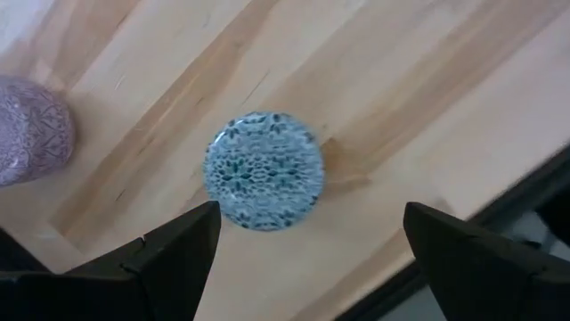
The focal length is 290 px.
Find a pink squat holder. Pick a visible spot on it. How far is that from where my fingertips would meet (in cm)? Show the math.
Where the fingertips would meet: at (314, 214), depth ≈ 11.0 cm
Pink squat holder: at (32, 129), depth ≈ 15.9 cm
Ahead = object depth - fingertip depth = 15.9 - 11.0 = 4.9 cm
Right of the fingertips ≈ -15.2 cm
Down from the fingertips ≈ -3.8 cm
Total distance = sqrt(ahead^2 + right^2 + down^2) = sqrt(4.9^2 + (-15.2)^2 + (-3.8)^2) = 16.4 cm
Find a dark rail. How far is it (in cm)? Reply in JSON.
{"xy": [499, 205], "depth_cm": 18.6}
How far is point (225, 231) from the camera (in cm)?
19.5
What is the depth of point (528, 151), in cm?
17.9
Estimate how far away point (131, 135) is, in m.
0.183
